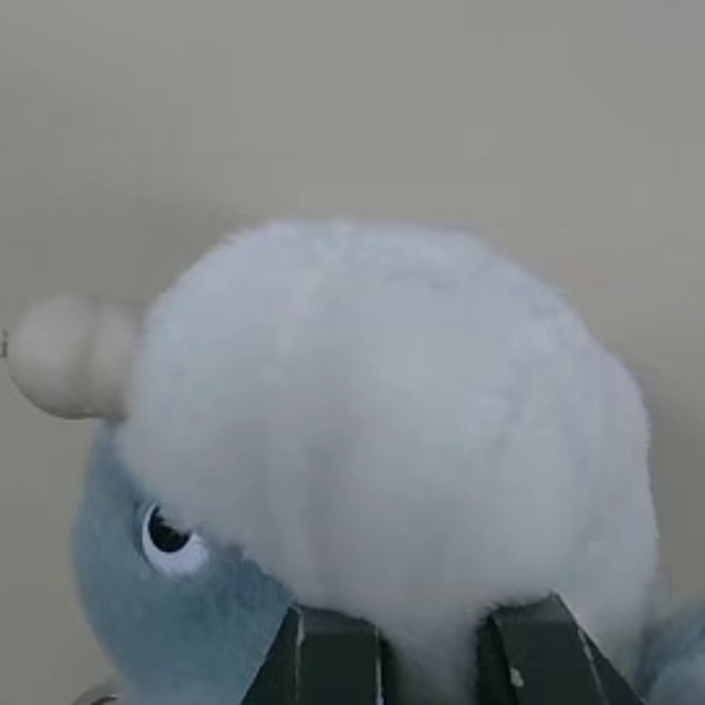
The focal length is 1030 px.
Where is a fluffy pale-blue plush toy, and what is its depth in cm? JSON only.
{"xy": [364, 421], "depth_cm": 8.3}
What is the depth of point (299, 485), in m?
0.085
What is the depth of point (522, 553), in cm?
8.2
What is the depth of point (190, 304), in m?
0.094
